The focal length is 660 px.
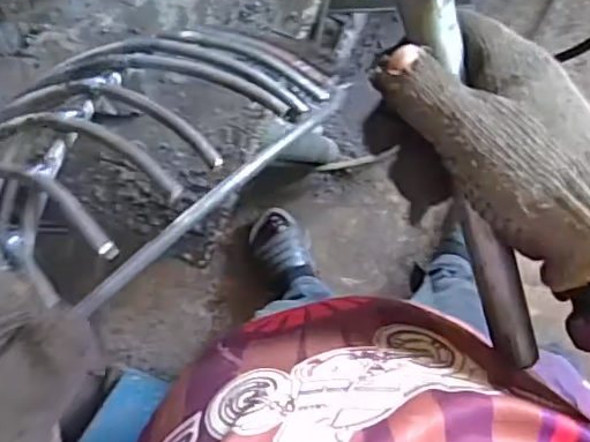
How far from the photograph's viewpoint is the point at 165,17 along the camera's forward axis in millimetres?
383

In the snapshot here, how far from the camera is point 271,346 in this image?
1.105 feet

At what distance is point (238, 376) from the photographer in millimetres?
315

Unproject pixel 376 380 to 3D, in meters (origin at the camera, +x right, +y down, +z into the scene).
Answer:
(0.037, 0.071, 0.296)

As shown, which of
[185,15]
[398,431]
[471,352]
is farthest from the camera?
[185,15]

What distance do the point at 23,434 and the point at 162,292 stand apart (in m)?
1.206

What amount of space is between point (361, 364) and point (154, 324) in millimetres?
1137

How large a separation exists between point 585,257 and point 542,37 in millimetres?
1050

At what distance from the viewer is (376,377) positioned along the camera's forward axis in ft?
0.974

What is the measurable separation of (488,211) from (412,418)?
93 millimetres

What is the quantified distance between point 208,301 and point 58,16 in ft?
3.210

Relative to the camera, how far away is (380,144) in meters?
0.329

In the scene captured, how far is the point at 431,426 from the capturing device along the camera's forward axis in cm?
27.2

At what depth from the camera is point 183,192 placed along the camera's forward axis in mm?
386

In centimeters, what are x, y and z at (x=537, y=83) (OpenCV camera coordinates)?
(10.5, -6.0, 28.0)

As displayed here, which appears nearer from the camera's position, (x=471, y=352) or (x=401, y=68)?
(x=401, y=68)

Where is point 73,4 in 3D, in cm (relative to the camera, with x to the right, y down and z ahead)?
(-13.3, -13.1, 39.3)

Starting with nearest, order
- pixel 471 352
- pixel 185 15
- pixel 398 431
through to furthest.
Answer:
1. pixel 398 431
2. pixel 471 352
3. pixel 185 15

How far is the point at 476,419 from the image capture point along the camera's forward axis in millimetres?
280

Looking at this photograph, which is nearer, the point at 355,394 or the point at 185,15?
the point at 355,394

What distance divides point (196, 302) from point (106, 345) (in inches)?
8.49

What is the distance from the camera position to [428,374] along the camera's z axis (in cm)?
30.2

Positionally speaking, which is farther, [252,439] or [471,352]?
[471,352]
